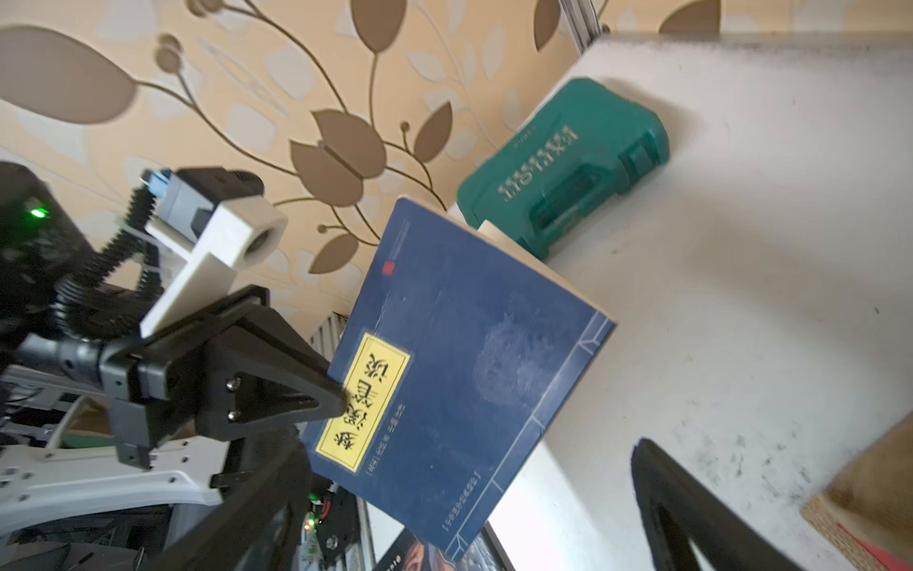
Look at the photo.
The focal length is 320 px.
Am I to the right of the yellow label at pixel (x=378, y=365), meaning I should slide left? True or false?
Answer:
true
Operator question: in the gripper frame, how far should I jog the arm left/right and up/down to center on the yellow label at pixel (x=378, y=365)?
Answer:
2.0 inches left, then 1.5 inches down
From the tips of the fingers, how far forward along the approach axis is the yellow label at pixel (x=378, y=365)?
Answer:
3.4 inches
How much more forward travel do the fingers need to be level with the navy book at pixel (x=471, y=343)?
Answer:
3.1 inches
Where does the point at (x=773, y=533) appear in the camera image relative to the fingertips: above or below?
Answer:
below
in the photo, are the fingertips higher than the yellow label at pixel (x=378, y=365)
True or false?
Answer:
false
